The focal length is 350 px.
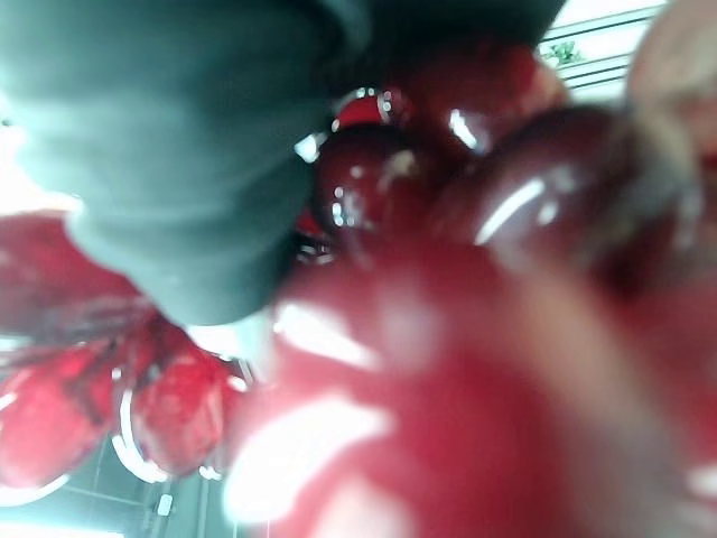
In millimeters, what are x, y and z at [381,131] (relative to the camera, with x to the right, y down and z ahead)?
(8, -30, 68)

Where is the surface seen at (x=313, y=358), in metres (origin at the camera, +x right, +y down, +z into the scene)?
(-0.006, 0.014, 0.070)

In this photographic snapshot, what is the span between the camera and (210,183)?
0.060 metres

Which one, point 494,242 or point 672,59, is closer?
point 494,242

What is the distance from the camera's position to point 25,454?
9.7 cm

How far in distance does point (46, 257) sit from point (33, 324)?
0.055 ft

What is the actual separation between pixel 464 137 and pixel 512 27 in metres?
0.025

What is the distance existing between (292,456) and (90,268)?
65 millimetres

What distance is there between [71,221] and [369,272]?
5.8cm

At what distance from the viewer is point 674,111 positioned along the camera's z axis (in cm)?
6.2

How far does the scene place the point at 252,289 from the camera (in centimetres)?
7.7

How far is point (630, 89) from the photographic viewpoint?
8.6 cm

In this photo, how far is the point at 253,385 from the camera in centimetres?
9.9

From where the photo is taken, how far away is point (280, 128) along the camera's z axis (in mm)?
62

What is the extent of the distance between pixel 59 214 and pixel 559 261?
10.4 cm

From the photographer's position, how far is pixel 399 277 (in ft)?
0.208

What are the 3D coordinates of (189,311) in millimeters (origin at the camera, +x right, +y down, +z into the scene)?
(-34, 6, 79)

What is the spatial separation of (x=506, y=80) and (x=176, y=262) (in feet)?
0.223

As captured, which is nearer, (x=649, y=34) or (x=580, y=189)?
(x=580, y=189)

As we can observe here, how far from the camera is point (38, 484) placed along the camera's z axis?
0.313 ft

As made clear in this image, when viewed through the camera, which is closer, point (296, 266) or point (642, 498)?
point (642, 498)
